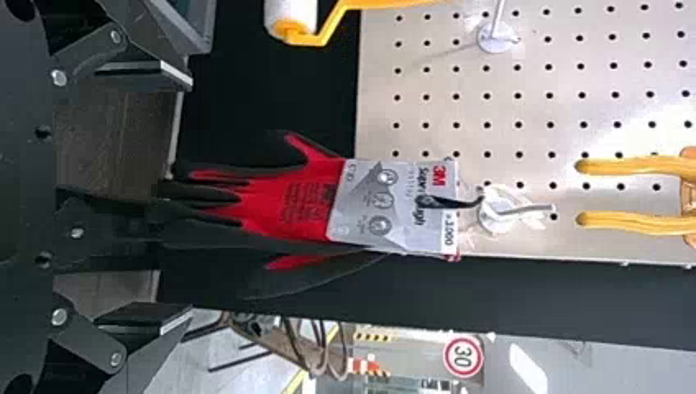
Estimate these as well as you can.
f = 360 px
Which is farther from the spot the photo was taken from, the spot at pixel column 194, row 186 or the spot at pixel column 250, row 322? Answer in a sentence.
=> Between the spot at pixel column 194, row 186 and the spot at pixel column 250, row 322, the object deeper in the scene is the spot at pixel column 250, row 322.
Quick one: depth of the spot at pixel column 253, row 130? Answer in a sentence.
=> The spot at pixel column 253, row 130 appears at a camera distance of 17.4 inches.
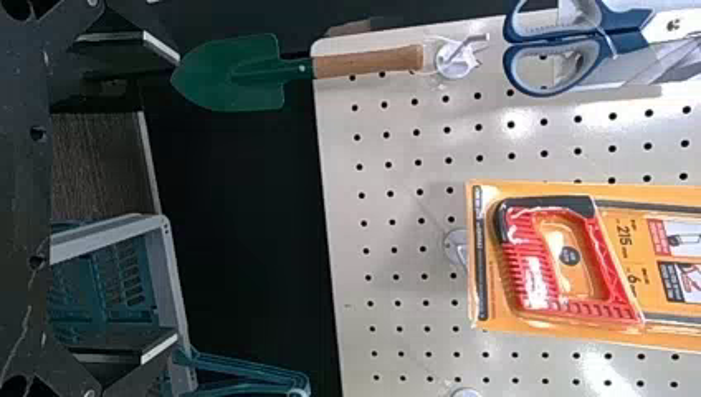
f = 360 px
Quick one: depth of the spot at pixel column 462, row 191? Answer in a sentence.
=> The spot at pixel column 462, row 191 appears at a camera distance of 14.2 inches.
